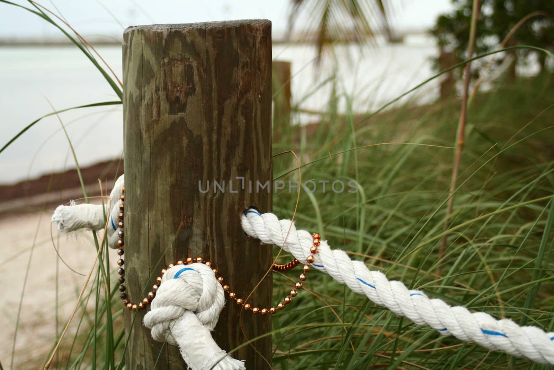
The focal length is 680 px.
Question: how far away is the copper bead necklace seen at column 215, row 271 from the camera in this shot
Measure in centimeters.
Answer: 69.2 centimetres

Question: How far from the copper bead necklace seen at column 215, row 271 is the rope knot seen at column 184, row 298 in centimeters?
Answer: 4.8 centimetres

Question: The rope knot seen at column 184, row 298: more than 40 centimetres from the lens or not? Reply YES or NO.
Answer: YES

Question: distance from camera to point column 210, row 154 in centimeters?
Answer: 67.5 centimetres

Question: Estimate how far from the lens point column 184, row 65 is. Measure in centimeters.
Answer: 66.1 centimetres

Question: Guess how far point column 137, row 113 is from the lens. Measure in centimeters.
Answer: 68.7 centimetres

